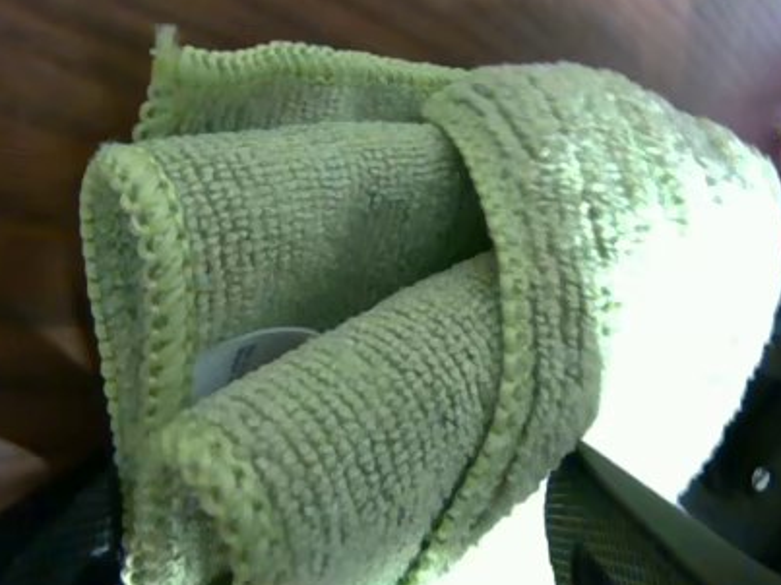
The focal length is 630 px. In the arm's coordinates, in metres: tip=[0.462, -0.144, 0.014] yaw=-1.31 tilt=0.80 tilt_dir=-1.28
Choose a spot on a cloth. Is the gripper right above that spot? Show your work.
Cloth: pixel (448, 215)
Going straight down, the gripper lands at: (334, 471)
Gap right in the picture ≈ 0.018 m
Gap up in the picture ≈ 0.038 m
Picture right, in the arm's axes = (cos(yaw), sin(yaw)) = (cos(-1.31), sin(-1.31)) = (0.258, -0.966)
Picture up, in the arm's axes = (-sin(yaw), cos(yaw)) = (0.966, 0.258)
Move = gap right · picture right + gap up · picture up = 0.018 · (0.258, -0.966) + 0.038 · (0.966, 0.258) = (0.041, -0.008) m
Target = tip + move = (0.462, -0.144) + (0.041, -0.008) = (0.503, -0.152) m
Distance to move = √(0.041² + (-0.008)²) = 0.042 m
Lined up (within 0.02 m)? 0.042 ≥ 0.02, so no
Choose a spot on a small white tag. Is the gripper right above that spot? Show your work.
Small white tag: pixel (243, 353)
Going straight down, the gripper lands at: (334, 471)
Gap right in the picture ≈ -0.014 m
Gap up in the picture ≈ 0.028 m
Picture right, in the arm's axes = (cos(yaw), sin(yaw)) = (cos(-1.31), sin(-1.31)) = (0.258, -0.966)
Picture up, in the arm's axes = (-sin(yaw), cos(yaw)) = (0.966, 0.258)
Move = gap right · picture right + gap up · picture up = -0.014 · (0.258, -0.966) + 0.028 · (0.966, 0.258) = (0.023, 0.021) m
Target = tip + move = (0.462, -0.144) + (0.023, 0.021) = (0.485, -0.123) m
Distance to move = √(0.023² + 0.021²) = 0.031 m
Lined up (within 0.02 m)? 0.031 ≥ 0.02, so no
